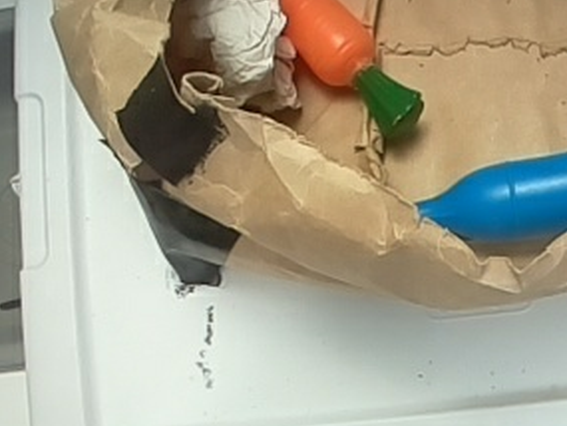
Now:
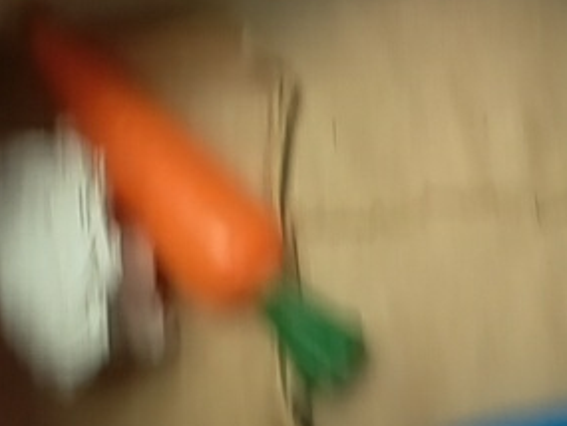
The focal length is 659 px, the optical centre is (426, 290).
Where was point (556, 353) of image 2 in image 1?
[550, 145]
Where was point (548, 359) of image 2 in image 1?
[544, 149]
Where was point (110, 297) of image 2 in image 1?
[275, 52]
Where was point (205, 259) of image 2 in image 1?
[328, 52]
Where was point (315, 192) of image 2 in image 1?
[395, 36]
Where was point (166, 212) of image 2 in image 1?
[306, 24]
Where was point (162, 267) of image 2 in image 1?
[297, 66]
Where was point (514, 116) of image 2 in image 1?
out of view
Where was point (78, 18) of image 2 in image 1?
out of view
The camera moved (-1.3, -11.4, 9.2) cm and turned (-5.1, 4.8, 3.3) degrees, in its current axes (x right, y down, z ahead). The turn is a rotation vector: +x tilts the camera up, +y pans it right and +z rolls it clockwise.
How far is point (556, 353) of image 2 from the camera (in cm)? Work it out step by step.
In image 1: (550, 145)
Lens distortion: small
Without the rotation = (550, 145) rotated by (5.1, -4.8, -3.3) degrees = (486, 79)
Disparity in y = 79 - 353 = -274 px
Pixels from centre = 79 - 290 = -211 px
Depth = (focal length · move down - pixels from centre · move ahead) / disparity = (659 · (-11.4) - (-211) · 9.2) / (-274) = (-7512.6 - (-1941.2)) / (-274) = -5571.4 / (-274) = 20.3 cm
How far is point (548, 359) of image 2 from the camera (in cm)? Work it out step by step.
In image 1: (544, 149)
Lens distortion: small
Without the rotation = (544, 149) rotated by (5.1, -4.8, -3.3) degrees = (480, 83)
Disparity in y = 83 - 359 = -276 px
Pixels from centre = 83 - 290 = -207 px
Depth = (focal length · move down - pixels from centre · move ahead) / disparity = (659 · (-11.4) - (-207) · 9.2) / (-276) = (-7512.6 - (-1904.4)) / (-276) = -5608.2 / (-276) = 20.3 cm
